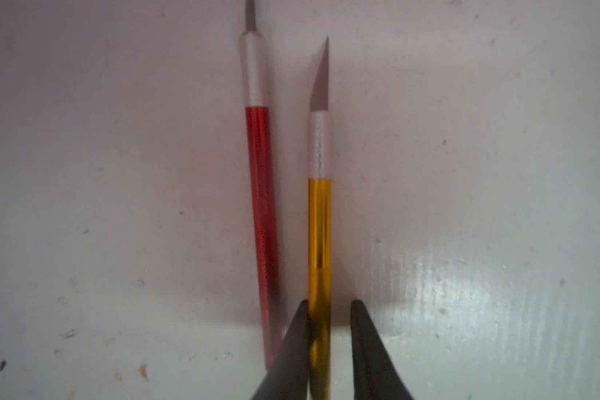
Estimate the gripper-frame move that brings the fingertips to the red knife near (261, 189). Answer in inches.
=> 0.9 inches left, 1.8 inches up and 0.4 inches forward.
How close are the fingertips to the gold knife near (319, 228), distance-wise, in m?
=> 0.038 metres.
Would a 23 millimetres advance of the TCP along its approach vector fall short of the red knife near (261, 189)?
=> No.
